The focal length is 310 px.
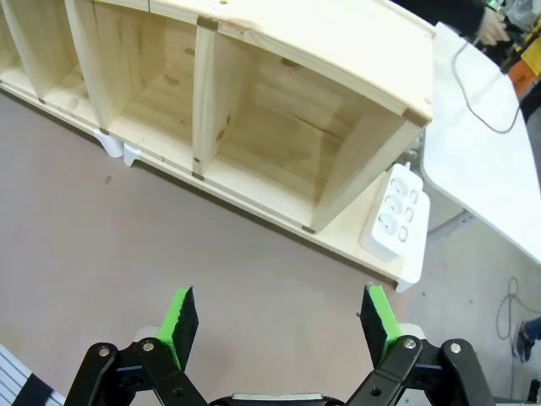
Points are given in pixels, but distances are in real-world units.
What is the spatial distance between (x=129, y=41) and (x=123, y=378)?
0.46 metres

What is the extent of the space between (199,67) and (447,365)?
29.8cm

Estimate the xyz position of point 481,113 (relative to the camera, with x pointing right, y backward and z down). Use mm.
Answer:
(785, -912, -358)

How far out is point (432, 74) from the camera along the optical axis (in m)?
0.25

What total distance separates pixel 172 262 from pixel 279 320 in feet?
0.63

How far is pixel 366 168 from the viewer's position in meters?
0.31

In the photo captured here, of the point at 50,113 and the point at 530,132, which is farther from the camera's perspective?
the point at 530,132

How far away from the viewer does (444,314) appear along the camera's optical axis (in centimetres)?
149.4

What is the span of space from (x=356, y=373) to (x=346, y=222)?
25.6cm

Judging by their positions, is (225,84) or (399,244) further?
(399,244)

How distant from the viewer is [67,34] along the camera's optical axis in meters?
0.41

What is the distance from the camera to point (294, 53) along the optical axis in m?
0.23

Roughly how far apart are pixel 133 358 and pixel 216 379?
1.210ft

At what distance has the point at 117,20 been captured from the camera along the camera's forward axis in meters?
0.32

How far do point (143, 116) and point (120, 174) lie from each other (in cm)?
11.1

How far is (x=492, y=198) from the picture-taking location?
0.72 metres

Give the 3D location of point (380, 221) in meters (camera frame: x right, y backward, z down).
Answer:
(0.176, -0.469, 0.018)

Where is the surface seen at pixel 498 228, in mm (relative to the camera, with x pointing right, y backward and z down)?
(628, -681, 52)

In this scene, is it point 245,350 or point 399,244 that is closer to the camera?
point 245,350

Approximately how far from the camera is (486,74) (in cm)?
111.8

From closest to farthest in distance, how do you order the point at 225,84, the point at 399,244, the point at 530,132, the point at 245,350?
the point at 225,84
the point at 245,350
the point at 399,244
the point at 530,132

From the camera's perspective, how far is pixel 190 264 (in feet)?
1.52

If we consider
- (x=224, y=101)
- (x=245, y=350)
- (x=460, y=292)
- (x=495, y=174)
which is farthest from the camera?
(x=460, y=292)
